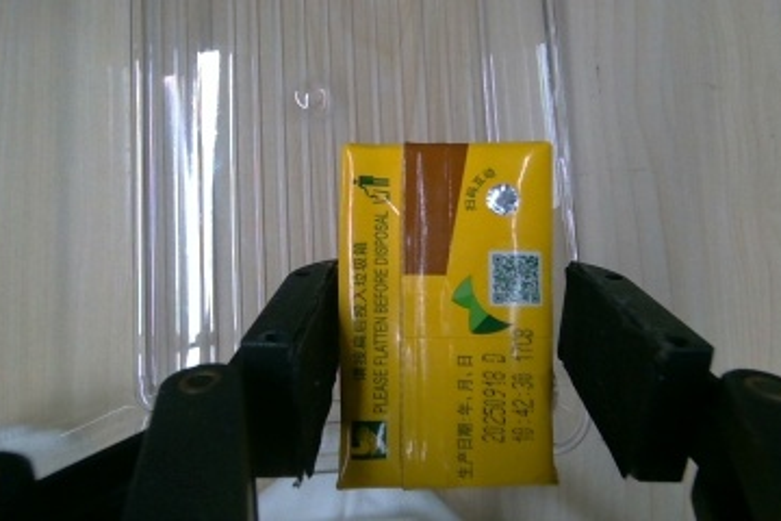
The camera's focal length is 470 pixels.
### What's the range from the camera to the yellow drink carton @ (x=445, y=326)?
About 8.4 cm.

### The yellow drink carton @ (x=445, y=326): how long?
About 6.1 cm.

